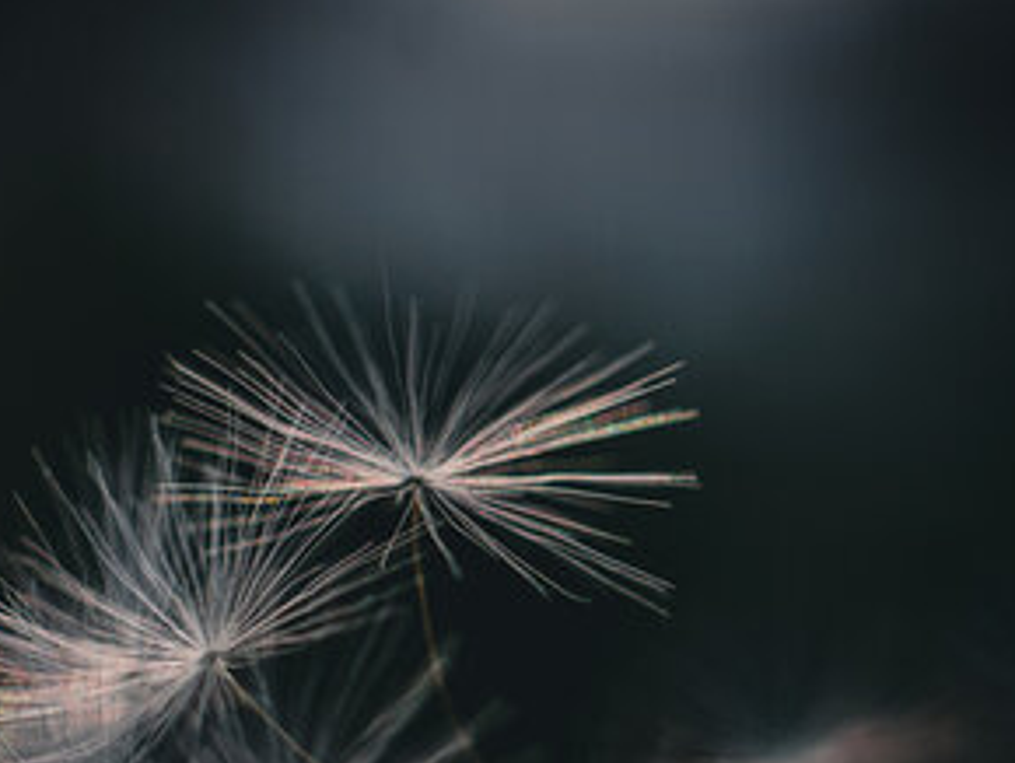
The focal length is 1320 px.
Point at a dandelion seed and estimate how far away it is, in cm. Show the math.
Location: (439, 432)
Edge pixels: (173, 376), (691, 481)
Size in pixels = √((691 - 173)² + (481 - 376)²) = 529 px
Actual size ≈ 1.4 cm
Depth = focal length · actual size / size in pixels = 1320 · 1.4 / 529 = 3.5 cm
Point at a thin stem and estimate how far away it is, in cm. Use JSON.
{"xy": [442, 680], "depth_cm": 3.3}
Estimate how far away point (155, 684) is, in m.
0.03
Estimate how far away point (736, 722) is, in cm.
4.7
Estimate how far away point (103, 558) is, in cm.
3.7
